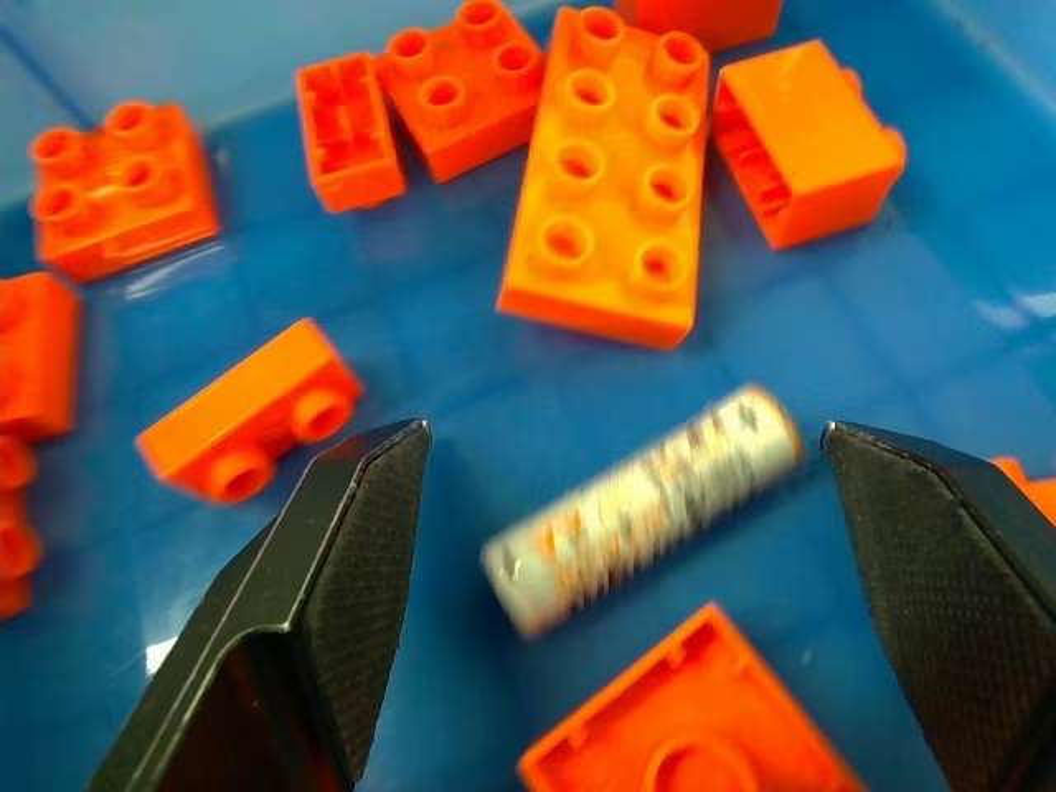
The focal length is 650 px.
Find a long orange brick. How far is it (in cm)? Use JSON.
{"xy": [608, 174], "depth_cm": 11.4}
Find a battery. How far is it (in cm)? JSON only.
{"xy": [644, 507], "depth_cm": 9.4}
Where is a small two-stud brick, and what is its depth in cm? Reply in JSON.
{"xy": [248, 434], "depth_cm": 10.3}
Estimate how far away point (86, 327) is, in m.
0.129
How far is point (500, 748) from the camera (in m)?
0.093
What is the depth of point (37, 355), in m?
0.116
